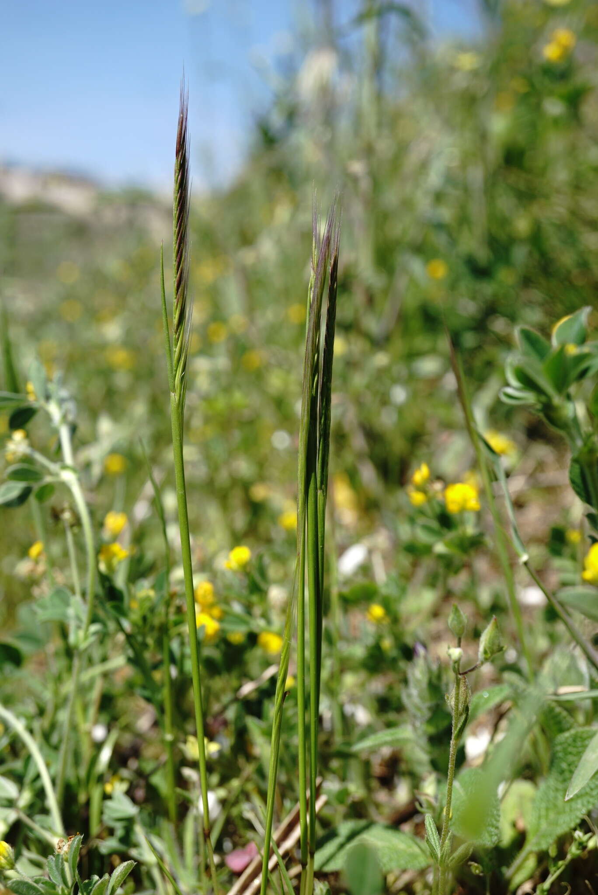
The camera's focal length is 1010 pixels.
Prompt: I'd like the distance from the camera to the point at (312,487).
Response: The point at (312,487) has a depth from the camera of 188 mm.

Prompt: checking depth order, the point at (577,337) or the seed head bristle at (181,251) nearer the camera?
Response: Depth-wise, of the point at (577,337) and the seed head bristle at (181,251), the nearer is the seed head bristle at (181,251).

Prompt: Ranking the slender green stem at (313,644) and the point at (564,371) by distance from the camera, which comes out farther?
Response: When the slender green stem at (313,644) and the point at (564,371) are compared by camera distance, the farther is the point at (564,371).

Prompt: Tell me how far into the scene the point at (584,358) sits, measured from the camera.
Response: The distance from the camera to the point at (584,358) is 225 mm.

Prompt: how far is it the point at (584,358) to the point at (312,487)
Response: The estimated distance from the point at (312,487) to the point at (584,358) is 76 mm.

